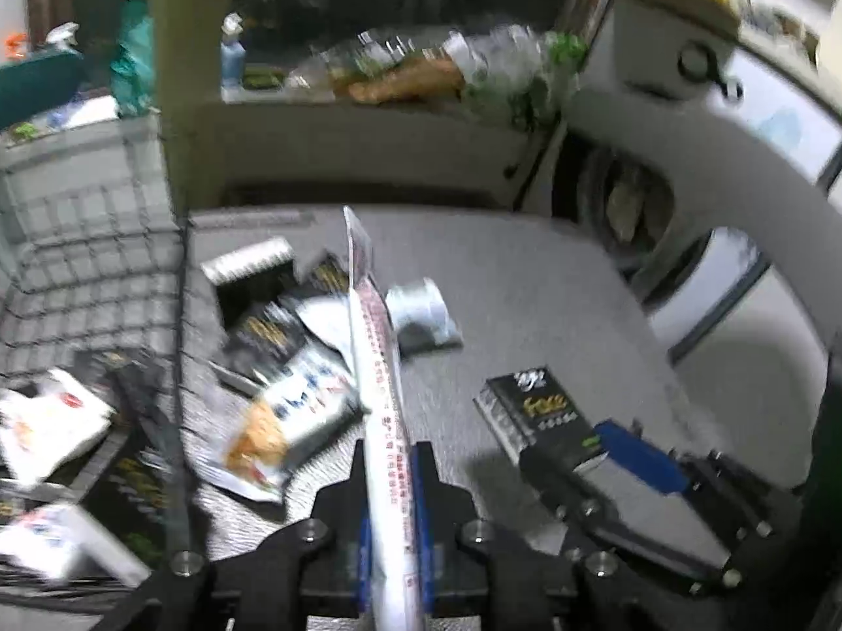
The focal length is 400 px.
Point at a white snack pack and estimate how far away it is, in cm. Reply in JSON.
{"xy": [397, 602], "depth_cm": 7.9}
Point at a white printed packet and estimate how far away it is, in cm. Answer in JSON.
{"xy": [70, 428], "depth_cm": 15.7}
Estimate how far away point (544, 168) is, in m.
0.895
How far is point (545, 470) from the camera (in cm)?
15.0
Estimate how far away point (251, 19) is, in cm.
64.3
